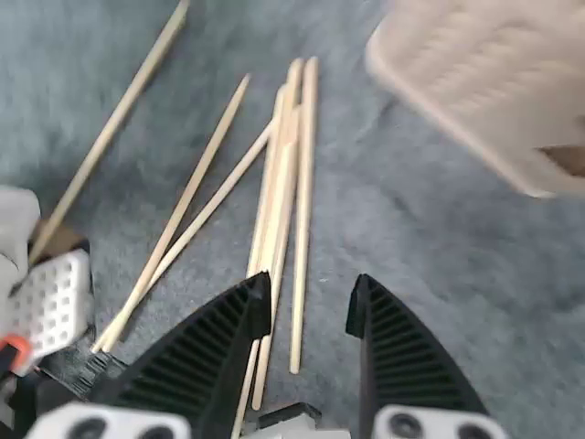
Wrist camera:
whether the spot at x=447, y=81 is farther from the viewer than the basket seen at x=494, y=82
Yes.
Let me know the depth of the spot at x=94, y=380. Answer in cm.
26.4 cm.
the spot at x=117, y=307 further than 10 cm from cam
Yes.
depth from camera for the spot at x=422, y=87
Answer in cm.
22.1 cm.
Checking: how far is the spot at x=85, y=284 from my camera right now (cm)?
25.4 cm.
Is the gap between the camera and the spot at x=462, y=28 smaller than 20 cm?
Yes.
